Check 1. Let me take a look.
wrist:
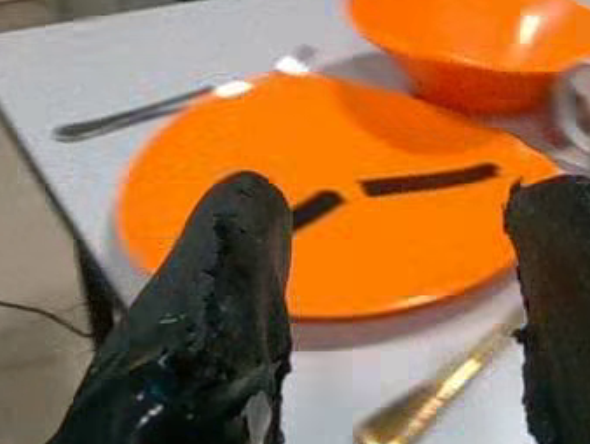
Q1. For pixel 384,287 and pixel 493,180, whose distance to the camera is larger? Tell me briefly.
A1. Pixel 493,180, I'd say.

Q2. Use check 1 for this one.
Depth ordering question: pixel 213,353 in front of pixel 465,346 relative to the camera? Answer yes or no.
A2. Yes.

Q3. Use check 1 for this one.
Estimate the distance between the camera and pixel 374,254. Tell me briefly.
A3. Close to 0.339 m.

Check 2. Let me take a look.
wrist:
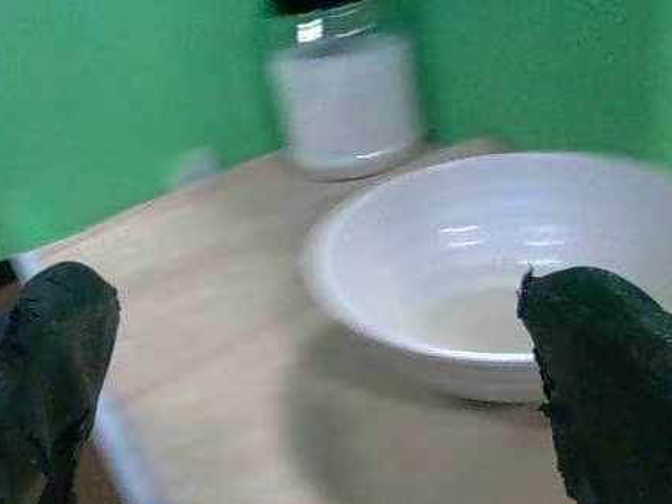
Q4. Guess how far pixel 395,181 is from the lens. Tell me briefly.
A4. Roughly 0.335 m from the viewpoint.

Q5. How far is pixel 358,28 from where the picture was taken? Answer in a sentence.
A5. That's 0.458 m.

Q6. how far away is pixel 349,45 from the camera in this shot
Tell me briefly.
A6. 0.460 m, roughly.

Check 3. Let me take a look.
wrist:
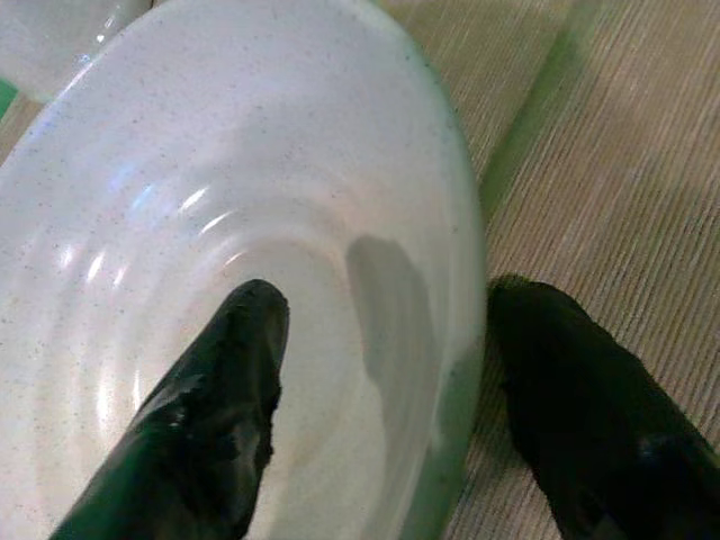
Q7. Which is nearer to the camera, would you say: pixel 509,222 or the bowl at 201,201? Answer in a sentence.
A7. It's pixel 509,222.

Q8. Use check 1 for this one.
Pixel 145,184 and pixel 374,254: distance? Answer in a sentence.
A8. The distance is about 0.126 m.

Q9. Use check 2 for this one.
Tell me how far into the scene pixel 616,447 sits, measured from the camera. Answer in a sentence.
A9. The camera is 0.080 m from pixel 616,447.

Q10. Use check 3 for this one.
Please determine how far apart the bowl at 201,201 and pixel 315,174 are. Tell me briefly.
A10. Approximately 0.050 m.

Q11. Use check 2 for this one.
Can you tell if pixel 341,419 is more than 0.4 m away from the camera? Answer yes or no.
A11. No.

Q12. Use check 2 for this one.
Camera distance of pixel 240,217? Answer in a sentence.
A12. It's about 0.474 m away.

